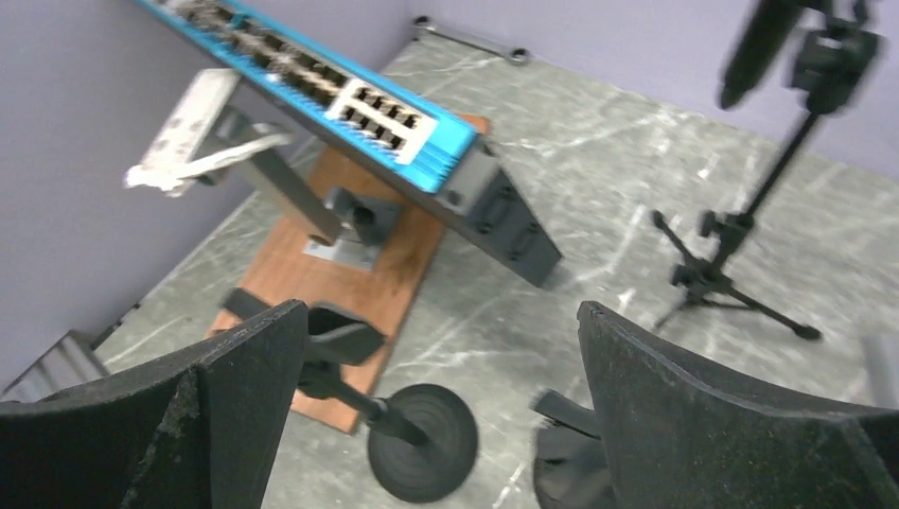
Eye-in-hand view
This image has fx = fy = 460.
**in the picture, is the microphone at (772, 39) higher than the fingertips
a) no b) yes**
b

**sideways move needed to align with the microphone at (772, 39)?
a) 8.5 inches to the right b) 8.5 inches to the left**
a

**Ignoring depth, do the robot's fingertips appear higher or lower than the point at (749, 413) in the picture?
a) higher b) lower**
a

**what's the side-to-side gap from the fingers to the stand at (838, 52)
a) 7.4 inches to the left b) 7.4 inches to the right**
b

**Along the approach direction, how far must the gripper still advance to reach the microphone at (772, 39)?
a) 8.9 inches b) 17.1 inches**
a

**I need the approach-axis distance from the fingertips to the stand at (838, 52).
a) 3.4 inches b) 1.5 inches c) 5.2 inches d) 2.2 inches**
c

